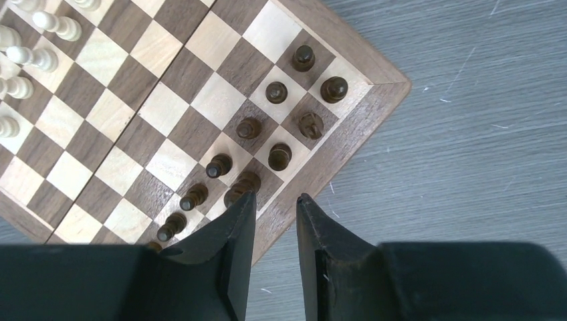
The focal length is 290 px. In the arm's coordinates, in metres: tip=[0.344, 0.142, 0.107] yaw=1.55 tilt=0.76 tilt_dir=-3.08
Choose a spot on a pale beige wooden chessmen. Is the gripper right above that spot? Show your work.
Pale beige wooden chessmen: pixel (17, 86)
Going straight down, the gripper lands at: (282, 177)
Error right in the image ≈ -0.191 m
Error up in the image ≈ 0.067 m
Image right, in the arm's axes = (cos(yaw), sin(yaw)) = (cos(1.55), sin(1.55)) = (0.021, 1.000)
Image up, in the arm's axes = (-sin(yaw), cos(yaw)) = (-1.000, 0.021)
Move = error right * image right + error up * image up = -0.191 * (0.021, 1.000) + 0.067 * (-1.000, 0.021) = (-0.071, -0.190) m
Goal = tip + move = (0.344, 0.142) + (-0.071, -0.190) = (0.273, -0.048) m
Distance to move = sqrt((-0.071)^2 + (-0.190)^2) = 0.203 m
Lined up (within 0.02 m)? 0.203 >= 0.02, so no
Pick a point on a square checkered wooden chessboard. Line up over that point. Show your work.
Square checkered wooden chessboard: pixel (233, 58)
Going straight down, the gripper lands at: (282, 177)
Error right in the image ≈ -0.035 m
Error up in the image ≈ 0.085 m
Image right, in the arm's axes = (cos(yaw), sin(yaw)) = (cos(1.55), sin(1.55)) = (0.021, 1.000)
Image up, in the arm's axes = (-sin(yaw), cos(yaw)) = (-1.000, 0.021)
Move = error right * image right + error up * image up = -0.035 * (0.021, 1.000) + 0.085 * (-1.000, 0.021) = (-0.086, -0.033) m
Goal = tip + move = (0.344, 0.142) + (-0.086, -0.033) = (0.258, 0.109) m
Distance to move = sqrt((-0.086)^2 + (-0.033)^2) = 0.092 m
Lined up already (within 0.02 m)? 0.092 >= 0.02, so no
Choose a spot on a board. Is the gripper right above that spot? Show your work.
Board: pixel (136, 147)
Going straight down, the gripper lands at: (282, 177)
Error right in the image ≈ -0.111 m
Error up in the image ≈ 0.023 m
Image right, in the arm's axes = (cos(yaw), sin(yaw)) = (cos(1.55), sin(1.55)) = (0.021, 1.000)
Image up, in the arm's axes = (-sin(yaw), cos(yaw)) = (-1.000, 0.021)
Move = error right * image right + error up * image up = -0.111 * (0.021, 1.000) + 0.023 * (-1.000, 0.021) = (-0.025, -0.111) m
Goal = tip + move = (0.344, 0.142) + (-0.025, -0.111) = (0.319, 0.031) m
Distance to move = sqrt((-0.025)^2 + (-0.111)^2) = 0.114 m
Lined up (within 0.02 m)? 0.114 >= 0.02, so no
